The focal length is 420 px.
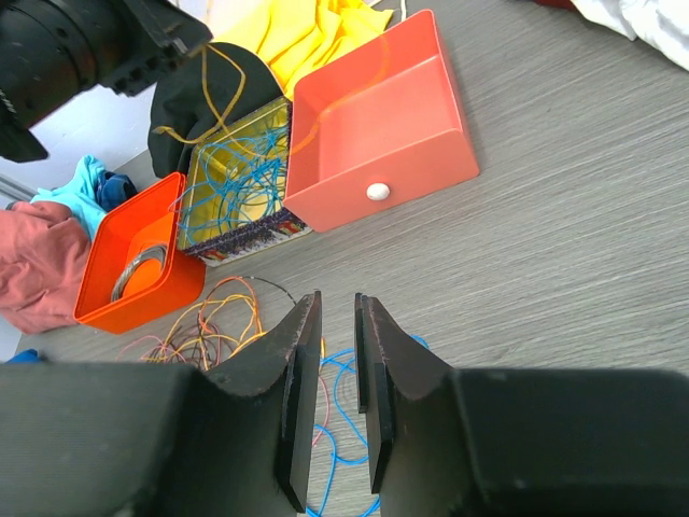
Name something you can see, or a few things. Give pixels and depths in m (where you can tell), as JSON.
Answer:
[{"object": "grey ring", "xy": [134, 265]}, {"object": "orange bin", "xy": [102, 242], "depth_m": 0.634}, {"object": "table", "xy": [560, 248], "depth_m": 0.324}]

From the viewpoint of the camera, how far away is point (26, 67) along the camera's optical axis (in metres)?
0.222

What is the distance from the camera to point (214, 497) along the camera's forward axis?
0.046 metres

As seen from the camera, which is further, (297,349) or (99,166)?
(99,166)

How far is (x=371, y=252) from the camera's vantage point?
419 mm

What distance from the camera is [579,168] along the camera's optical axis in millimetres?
345

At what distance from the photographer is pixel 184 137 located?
0.624 m

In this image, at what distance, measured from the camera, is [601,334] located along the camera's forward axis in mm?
284

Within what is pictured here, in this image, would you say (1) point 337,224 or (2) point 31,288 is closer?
(1) point 337,224

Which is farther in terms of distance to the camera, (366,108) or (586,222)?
(366,108)

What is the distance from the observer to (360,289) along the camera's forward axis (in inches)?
15.99

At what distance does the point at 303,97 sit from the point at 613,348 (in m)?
0.430

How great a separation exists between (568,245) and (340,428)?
235 millimetres

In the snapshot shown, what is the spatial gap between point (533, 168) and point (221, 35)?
1.715 feet

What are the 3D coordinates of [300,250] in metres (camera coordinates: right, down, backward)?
(-0.051, -0.008, -0.472)

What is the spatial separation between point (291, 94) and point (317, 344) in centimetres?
51.7

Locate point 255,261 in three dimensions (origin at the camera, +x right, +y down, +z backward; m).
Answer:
(-0.108, 0.004, -0.504)

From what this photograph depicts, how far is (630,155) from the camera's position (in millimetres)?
327
